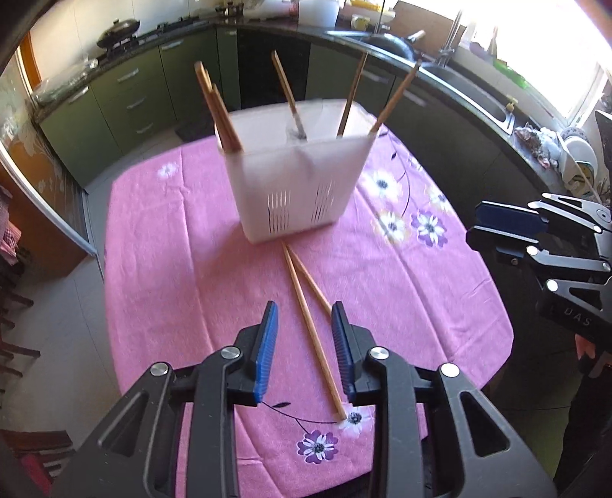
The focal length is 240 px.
Seen from the camera, which is farther off, pixel (378, 202) or pixel (267, 451)? Return JSON.
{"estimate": "pixel (378, 202)"}
Need to know the nearer one: pixel (129, 223) or pixel (313, 409). Return JSON.
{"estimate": "pixel (313, 409)"}
What's the z-distance of pixel (220, 162) from the camera, in centimeters? Return JSON.
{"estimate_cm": 37.0}
Depth to pixel (345, 241), please. [centimeters] Return JSON.
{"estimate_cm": 32.2}
